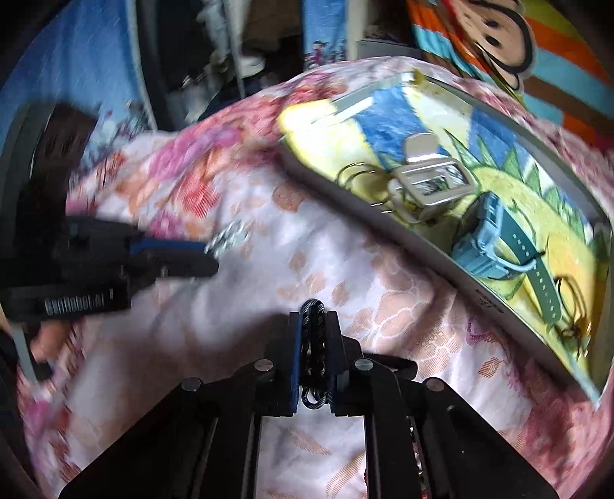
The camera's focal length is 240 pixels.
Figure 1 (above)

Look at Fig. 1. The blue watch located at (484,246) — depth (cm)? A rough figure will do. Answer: 10
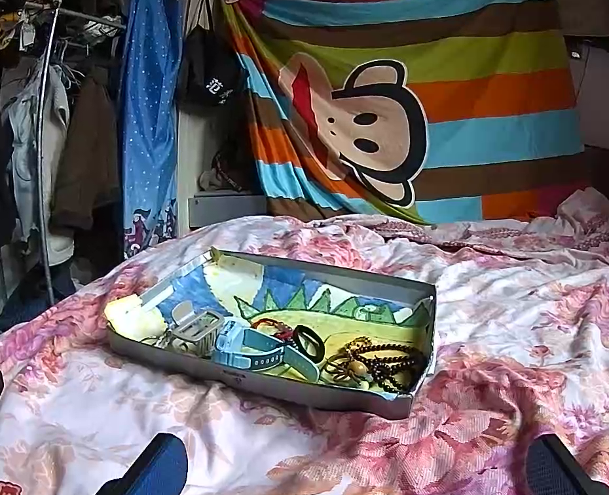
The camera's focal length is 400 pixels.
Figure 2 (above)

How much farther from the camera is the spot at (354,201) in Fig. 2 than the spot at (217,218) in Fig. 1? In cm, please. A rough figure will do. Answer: 145
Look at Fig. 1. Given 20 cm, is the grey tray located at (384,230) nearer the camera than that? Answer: Yes
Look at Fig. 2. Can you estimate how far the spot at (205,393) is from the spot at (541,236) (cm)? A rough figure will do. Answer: 134
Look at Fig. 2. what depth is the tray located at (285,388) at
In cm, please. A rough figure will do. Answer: 34
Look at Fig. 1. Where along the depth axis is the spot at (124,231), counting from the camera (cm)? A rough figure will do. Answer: 13
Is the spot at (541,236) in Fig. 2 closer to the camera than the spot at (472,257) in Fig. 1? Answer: No
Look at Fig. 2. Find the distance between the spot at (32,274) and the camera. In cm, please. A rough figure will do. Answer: 127
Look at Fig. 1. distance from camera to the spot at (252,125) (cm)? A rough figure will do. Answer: 26
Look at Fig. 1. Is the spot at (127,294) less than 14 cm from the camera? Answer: Yes
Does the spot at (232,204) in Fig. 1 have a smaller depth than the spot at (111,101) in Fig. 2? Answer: Yes
